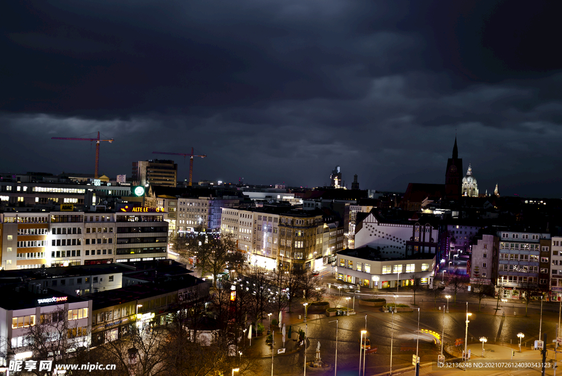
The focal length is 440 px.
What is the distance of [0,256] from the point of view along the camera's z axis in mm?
79938

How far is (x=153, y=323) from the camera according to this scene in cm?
5481

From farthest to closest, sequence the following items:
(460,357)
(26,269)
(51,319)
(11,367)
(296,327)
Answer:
(26,269)
(296,327)
(460,357)
(51,319)
(11,367)

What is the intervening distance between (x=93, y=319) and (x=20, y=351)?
758 cm

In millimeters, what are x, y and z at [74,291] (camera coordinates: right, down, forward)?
(-28270, 14191, 60594)

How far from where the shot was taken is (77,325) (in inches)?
1815

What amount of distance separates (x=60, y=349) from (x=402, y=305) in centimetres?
5461

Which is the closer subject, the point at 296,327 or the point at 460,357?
the point at 460,357

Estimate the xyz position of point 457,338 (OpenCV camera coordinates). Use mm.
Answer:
(23828, 20244, 59625)

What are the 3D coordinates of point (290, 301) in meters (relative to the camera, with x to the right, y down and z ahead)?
(1.46, 18.28, 71.25)

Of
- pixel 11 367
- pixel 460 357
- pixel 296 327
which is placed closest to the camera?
pixel 11 367

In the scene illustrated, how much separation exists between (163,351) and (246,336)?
1922 cm

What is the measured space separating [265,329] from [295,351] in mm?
9523

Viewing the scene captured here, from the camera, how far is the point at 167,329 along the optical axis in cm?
5147

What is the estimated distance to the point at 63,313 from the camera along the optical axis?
44.2 m

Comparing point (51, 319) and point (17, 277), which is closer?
point (51, 319)

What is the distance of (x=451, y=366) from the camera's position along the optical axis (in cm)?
4909

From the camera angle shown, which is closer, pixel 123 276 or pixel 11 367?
pixel 11 367

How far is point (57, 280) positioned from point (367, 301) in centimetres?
4915

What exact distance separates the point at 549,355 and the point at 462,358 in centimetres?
1210

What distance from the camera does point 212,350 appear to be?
1775 inches

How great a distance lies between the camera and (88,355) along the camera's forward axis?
3872 cm

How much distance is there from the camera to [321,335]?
59344 millimetres
